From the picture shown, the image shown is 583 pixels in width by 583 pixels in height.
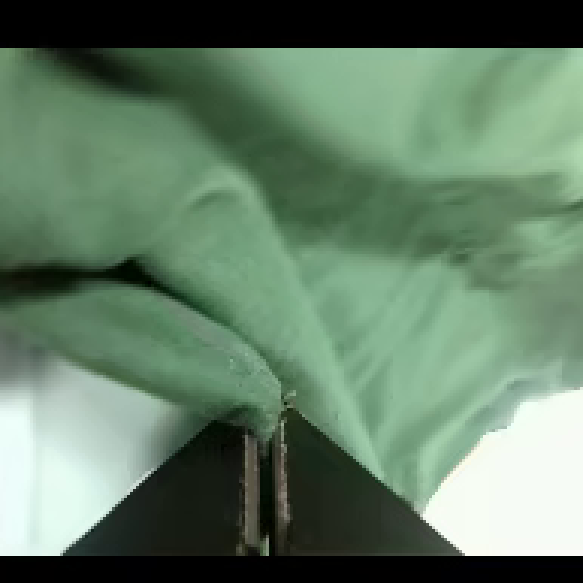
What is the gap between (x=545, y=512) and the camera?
1.409ft

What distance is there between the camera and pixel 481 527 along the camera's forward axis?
1.234ft

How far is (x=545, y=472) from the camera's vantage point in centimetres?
42.2

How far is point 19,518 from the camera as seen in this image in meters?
0.183

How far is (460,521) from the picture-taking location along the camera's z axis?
35.9 cm

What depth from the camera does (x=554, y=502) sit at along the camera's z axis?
17.19 inches

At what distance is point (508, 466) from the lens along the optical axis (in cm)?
39.0
